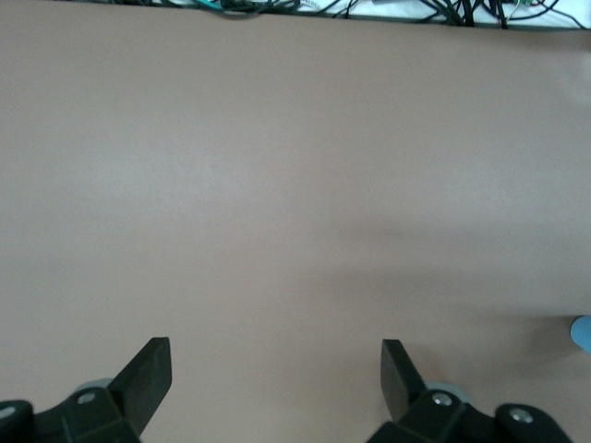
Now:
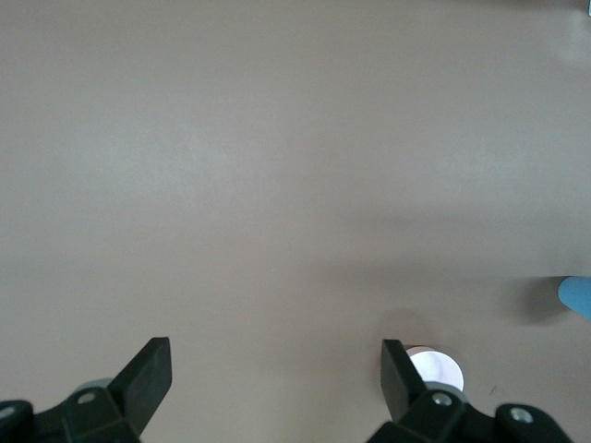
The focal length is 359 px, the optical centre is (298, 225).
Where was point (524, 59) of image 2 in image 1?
[536, 98]
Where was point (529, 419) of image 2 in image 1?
on the gripper
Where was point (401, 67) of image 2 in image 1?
[414, 103]
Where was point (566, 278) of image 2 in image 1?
[579, 317]
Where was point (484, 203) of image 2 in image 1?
[495, 239]
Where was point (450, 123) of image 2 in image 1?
[462, 158]
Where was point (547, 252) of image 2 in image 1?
[558, 290]
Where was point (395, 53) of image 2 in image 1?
[409, 89]
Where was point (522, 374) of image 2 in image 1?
hidden
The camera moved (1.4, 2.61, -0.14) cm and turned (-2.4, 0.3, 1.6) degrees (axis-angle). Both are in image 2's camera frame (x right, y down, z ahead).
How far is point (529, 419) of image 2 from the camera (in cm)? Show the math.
Same point in image 1: it moves with the camera, so can't triangulate
Depth by eye ≈ 9.4 cm
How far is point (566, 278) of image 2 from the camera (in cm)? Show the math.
Same point in image 1: (579, 317)
Lens distortion: small
Corrected for the turn = (579, 317) rotated by (2.4, -0.3, -1.6) degrees = (576, 293)
Parallax in y = 293 − 278 = 15 px
Pixels from centre = 293 − 225 = 68 px
Depth = (focal length × move down − pixels from centre × move ahead) ÷ parallax = (359 × 2.61 − 68 × (-0.14)) ÷ 15 = (936.99 − (-9.52)) ÷ 15 = 946.51 ÷ 15 = 63.1 cm
